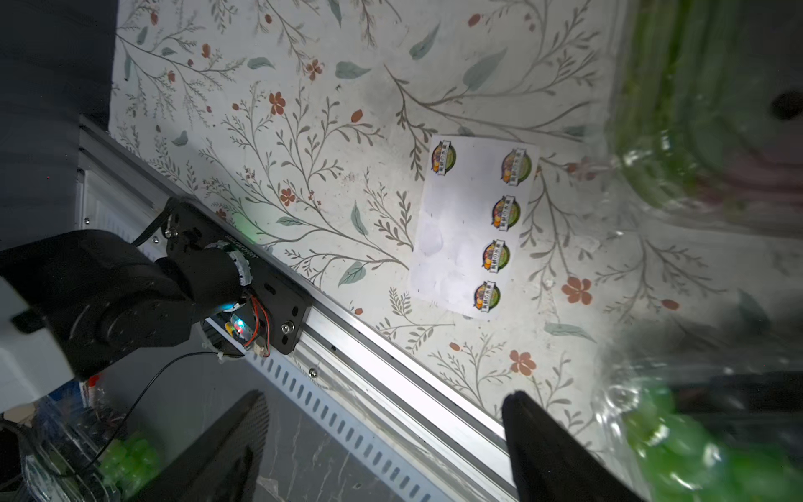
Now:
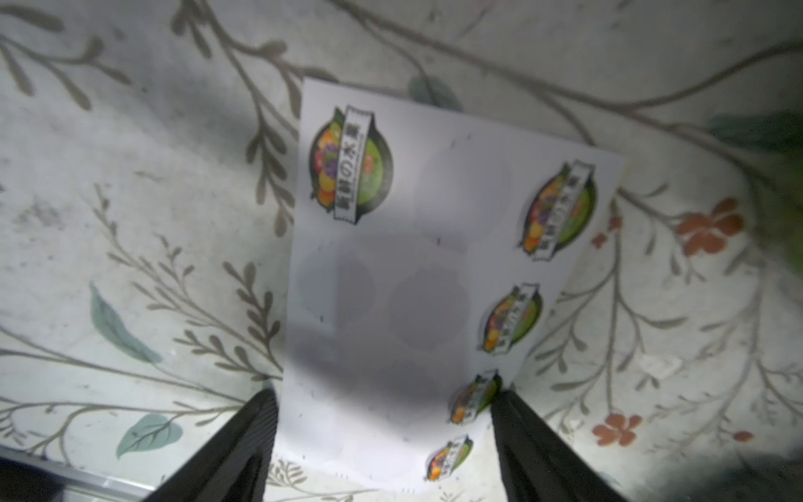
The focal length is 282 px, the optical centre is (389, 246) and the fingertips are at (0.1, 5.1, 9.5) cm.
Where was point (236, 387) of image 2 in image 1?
[390, 248]
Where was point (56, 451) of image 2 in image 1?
[318, 281]
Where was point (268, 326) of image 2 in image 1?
[407, 217]
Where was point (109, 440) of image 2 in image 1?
[338, 275]
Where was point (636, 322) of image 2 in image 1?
[564, 215]
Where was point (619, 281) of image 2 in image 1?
[548, 195]
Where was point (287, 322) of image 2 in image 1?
[418, 216]
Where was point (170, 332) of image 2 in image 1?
[373, 220]
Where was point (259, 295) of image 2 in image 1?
[406, 204]
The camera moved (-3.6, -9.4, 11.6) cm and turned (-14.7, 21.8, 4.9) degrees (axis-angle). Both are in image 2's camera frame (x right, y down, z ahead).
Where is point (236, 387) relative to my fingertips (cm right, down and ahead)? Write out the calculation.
Same point in image 1: (390, 248)
Lens distortion: small
With the camera's turn undone = (390, 248) rotated by (14.7, -21.8, -4.9) degrees = (272, 175)
Shift in y = 175 − 387 = -212 px
Pixels from centre = 175 − 246 = -71 px
Depth = (focal length × move down − pixels from centre × move ahead) ÷ shift = (282 × (-9.4) − (-71) × 11.6) ÷ (-212) = (-2650.8 − (-823.6)) ÷ (-212) = -1827.2 ÷ (-212) = 8.6 cm
Right of the camera ≈ -4.7 cm
Down from the camera ≈ 4.0 cm
Offset = (right, down, depth) − fingertips = (-4.7, 4.0, 8.6) − (0.1, 5.1, 9.5) = (-4.8, -1.1, -0.9) cm
Between the fingers? maybe
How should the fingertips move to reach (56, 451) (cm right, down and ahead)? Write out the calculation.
Same point in image 1: (318, 281)
Lens distortion: small
With the camera's turn undone = (318, 281) rotated by (14.7, -21.8, -4.9) degrees = (185, 220)
Shift in y = 220 − 451 = -231 px
Pixels from centre = 220 − 246 = -26 px
Depth = (focal length × move down − pixels from centre × move ahead) ÷ shift = (282 × (-9.4) − (-26) × 11.6) ÷ (-231) = (-2650.8 − (-301.6)) ÷ (-231) = -2349.2 ÷ (-231) = 10.2 cm
Right of the camera ≈ -12.1 cm
Down from the camera ≈ 7.0 cm
Offset = (right, down, depth) − fingertips = (-12.1, 7.0, 10.2) − (0.1, 5.1, 9.5) = (-12.2, 1.9, 0.7) cm
Between the fingers? no
